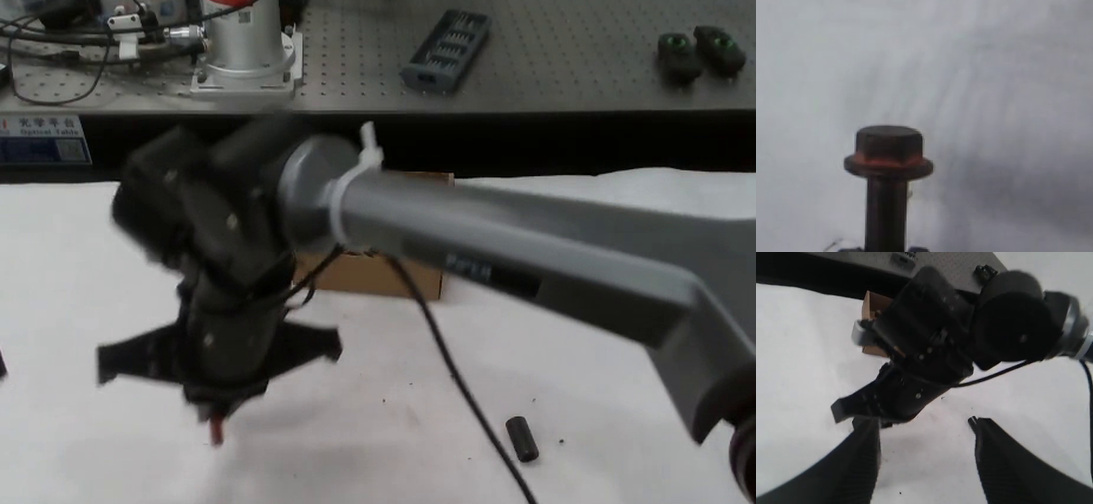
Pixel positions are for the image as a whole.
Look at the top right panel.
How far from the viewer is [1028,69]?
0.151 m

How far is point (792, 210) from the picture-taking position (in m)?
0.166

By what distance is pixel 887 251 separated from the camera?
0.100 m

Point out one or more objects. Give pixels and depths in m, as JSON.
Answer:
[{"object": "rusty hex-head bolt", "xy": [887, 169], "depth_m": 0.095}]

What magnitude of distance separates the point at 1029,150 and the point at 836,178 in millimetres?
65

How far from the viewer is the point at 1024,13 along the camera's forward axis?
0.149 metres

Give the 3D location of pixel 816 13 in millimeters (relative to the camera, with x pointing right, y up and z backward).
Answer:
(-36, 37, -156)

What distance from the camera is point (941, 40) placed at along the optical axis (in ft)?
0.500

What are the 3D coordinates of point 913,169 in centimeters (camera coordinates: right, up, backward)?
(-0.2, -0.9, -9.7)

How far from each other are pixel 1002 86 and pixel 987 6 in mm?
25

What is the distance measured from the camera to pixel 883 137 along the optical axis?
0.095m

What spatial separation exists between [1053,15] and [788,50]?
85mm

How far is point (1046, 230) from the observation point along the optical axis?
0.512 feet

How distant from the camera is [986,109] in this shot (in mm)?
154

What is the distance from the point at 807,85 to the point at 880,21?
0.107 ft
